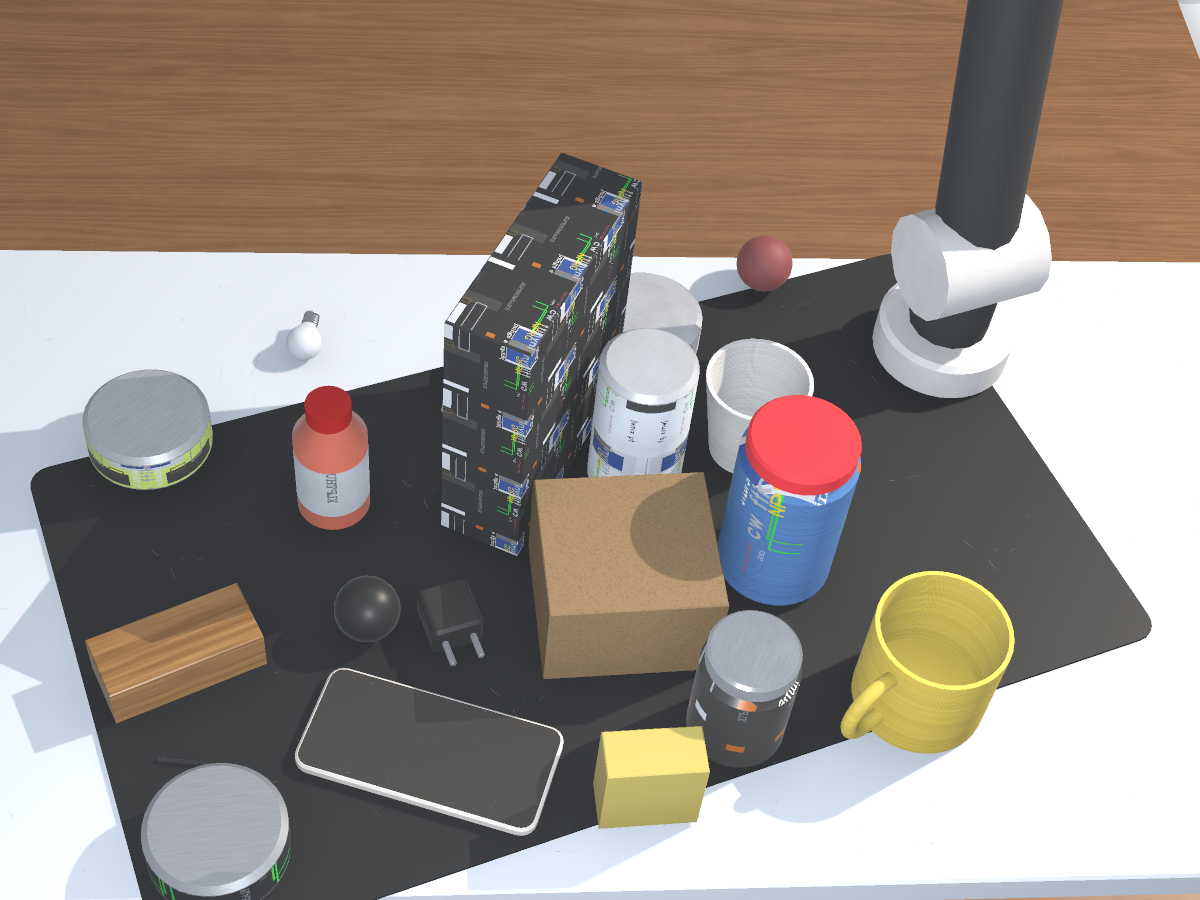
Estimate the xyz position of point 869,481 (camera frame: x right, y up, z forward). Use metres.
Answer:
(0.192, -0.022, 1.302)

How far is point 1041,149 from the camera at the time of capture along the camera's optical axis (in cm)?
266.1

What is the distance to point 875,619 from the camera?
113.3 centimetres

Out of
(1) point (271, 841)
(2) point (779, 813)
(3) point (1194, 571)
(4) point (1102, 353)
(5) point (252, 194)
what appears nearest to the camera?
(1) point (271, 841)

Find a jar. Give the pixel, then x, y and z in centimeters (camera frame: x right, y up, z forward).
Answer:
(789, 499), at (11.8, -3.1, 113.4)

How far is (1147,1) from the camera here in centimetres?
289.8

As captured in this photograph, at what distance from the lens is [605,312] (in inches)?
47.81

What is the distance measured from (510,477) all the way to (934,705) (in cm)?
30.3

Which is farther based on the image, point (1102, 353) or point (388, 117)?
point (388, 117)

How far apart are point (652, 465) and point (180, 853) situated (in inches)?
15.65

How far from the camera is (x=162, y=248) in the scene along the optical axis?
7.892ft

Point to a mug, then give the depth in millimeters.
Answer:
(937, 648), 1214 millimeters

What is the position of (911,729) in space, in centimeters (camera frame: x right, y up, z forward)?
(19.6, -17.6, 114.8)

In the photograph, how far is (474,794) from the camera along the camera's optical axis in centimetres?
111.7

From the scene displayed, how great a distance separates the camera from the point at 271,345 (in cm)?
134.0

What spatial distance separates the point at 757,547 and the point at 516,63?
5.418ft

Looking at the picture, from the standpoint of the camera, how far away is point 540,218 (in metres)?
1.146

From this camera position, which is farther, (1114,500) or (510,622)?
(1114,500)

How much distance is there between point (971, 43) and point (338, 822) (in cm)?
63.4
